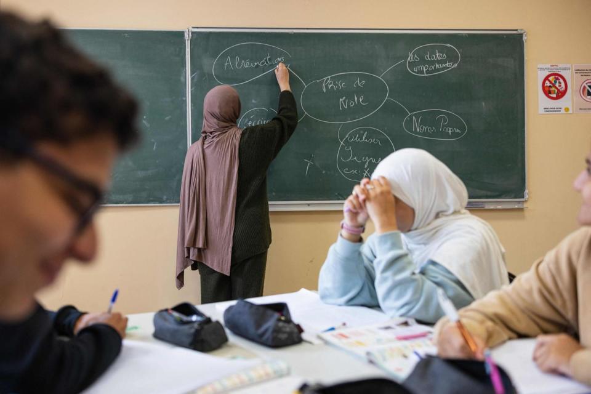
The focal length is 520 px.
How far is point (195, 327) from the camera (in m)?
1.296
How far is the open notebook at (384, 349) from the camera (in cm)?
130.8
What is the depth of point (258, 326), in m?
1.344
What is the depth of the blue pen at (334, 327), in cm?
146.4
